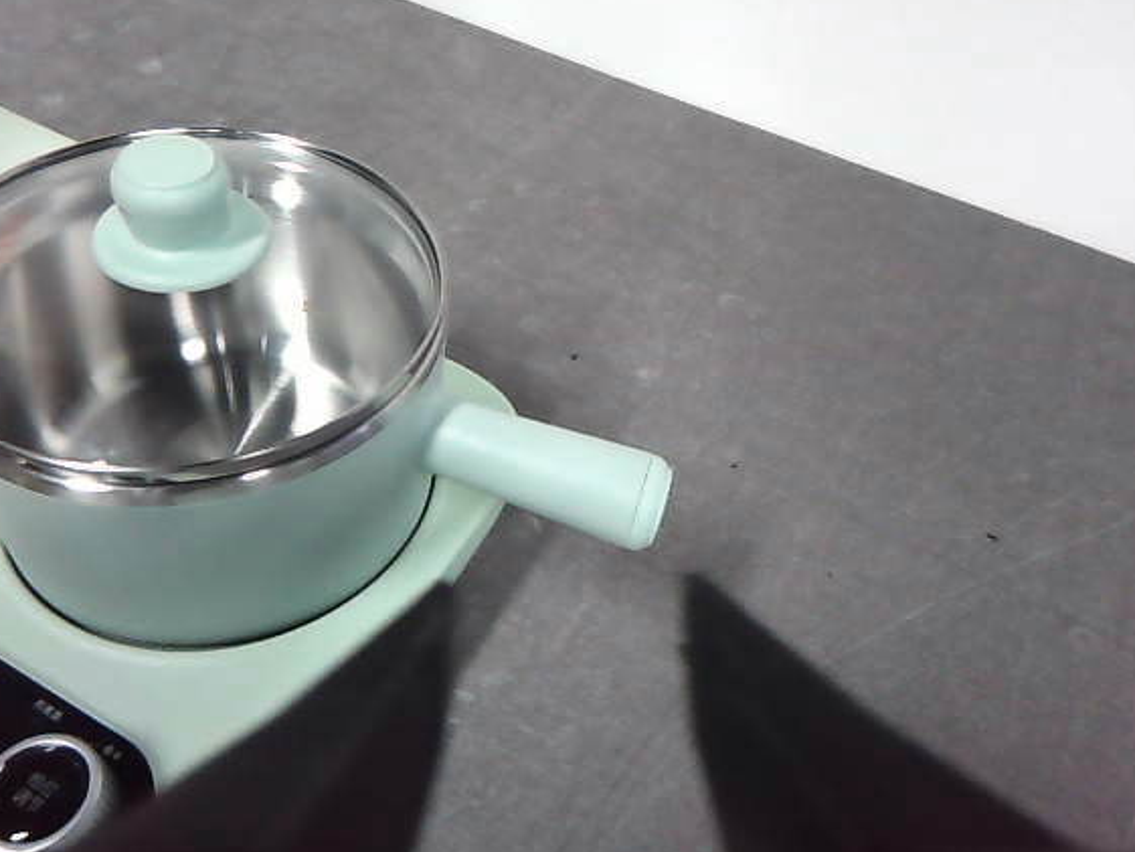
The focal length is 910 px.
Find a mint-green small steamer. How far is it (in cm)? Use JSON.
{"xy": [175, 330], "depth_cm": 28.4}
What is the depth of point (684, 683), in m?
0.374
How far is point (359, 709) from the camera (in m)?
0.086
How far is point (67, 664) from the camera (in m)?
0.289
